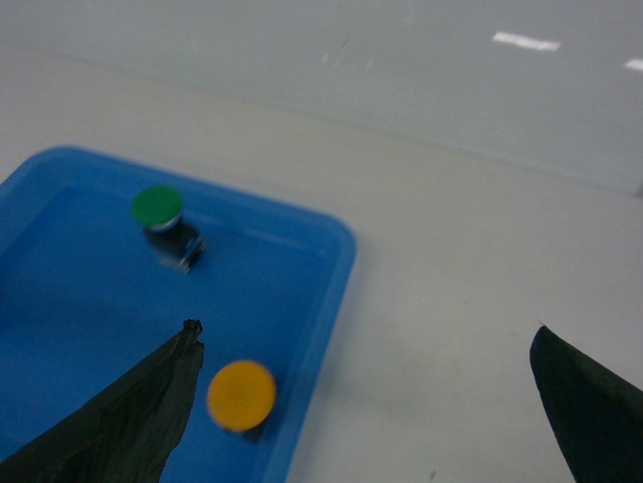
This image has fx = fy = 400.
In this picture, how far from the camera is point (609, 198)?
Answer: 42.2 centimetres.
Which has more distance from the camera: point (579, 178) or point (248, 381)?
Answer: Point (579, 178).
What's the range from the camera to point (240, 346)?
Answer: 31.9 centimetres.
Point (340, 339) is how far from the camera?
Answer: 32.7 centimetres.
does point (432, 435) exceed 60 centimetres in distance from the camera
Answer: No.
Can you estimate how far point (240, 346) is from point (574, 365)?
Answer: 26.7 centimetres.
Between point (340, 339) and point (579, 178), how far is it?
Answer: 32.0 centimetres.
